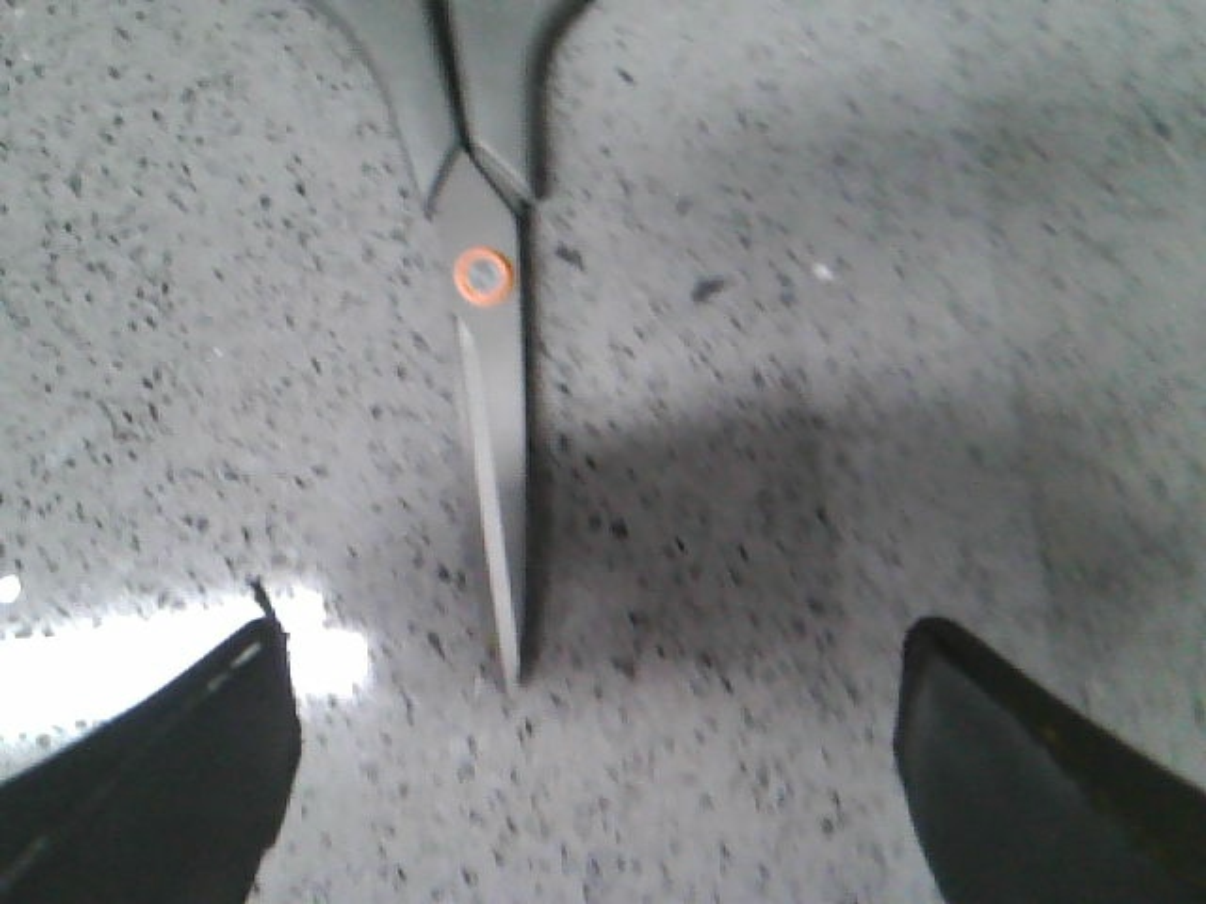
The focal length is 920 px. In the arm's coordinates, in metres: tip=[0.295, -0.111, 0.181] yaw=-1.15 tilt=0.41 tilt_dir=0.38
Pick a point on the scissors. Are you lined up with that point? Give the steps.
Scissors: at (458, 64)
Spot straight below the gripper: (605, 605)
Error right in the picture ≈ -0.026 m
Error up in the picture ≈ 0.108 m
Picture right, in the arm's axes = (cos(yaw), sin(yaw)) = (cos(-1.15), sin(-1.15)) = (0.408, -0.913)
Picture up, in the arm's axes = (-sin(yaw), cos(yaw)) = (0.913, 0.408)
Move = error right × picture right + error up × picture up = -0.026 × (0.408, -0.913) + 0.108 × (0.913, 0.408) = (0.088, 0.068) m
Goal = tip + move = (0.295, -0.111) + (0.088, 0.068) = (0.383, -0.043) m
Distance to move = √(0.088² + 0.068²) = 0.111 m
Lined up (within 0.02 m)? 0.111 ≥ 0.02, so no
